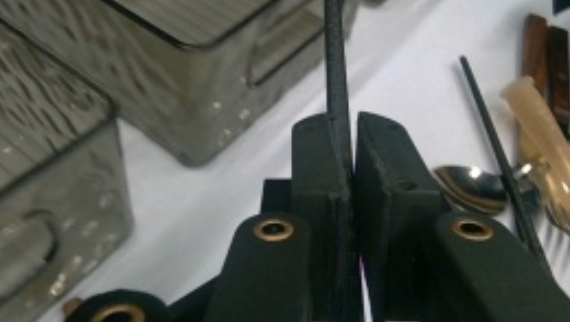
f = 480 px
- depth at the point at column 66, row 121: 19 cm
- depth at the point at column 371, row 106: 28 cm
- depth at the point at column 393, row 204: 8 cm
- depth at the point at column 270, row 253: 7 cm
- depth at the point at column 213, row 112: 21 cm
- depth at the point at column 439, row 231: 7 cm
